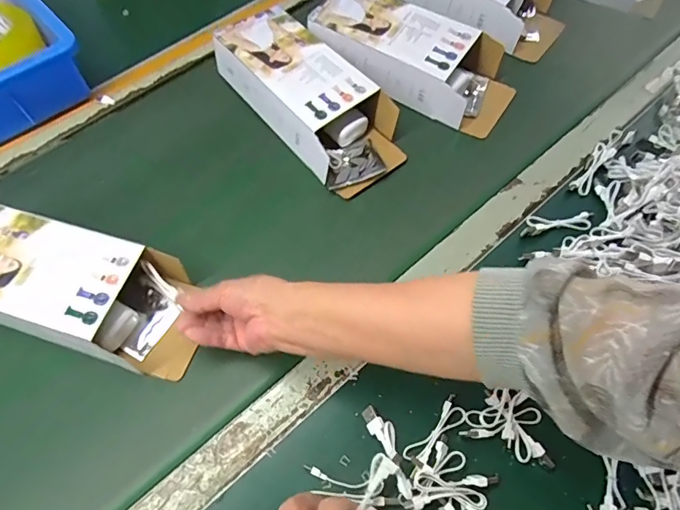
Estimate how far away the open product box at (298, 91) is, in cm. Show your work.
Edge pixels: (240, 19), (387, 174)
Real span ~ 24.9 cm
Apparent span = sqrt((387 - 240)**2 + (174 - 19)**2) = 214 px
Focal length ~ 460 px
Depth = focal length * real span / apparent span = 460 * 24.9 / 214 = 53.5 cm
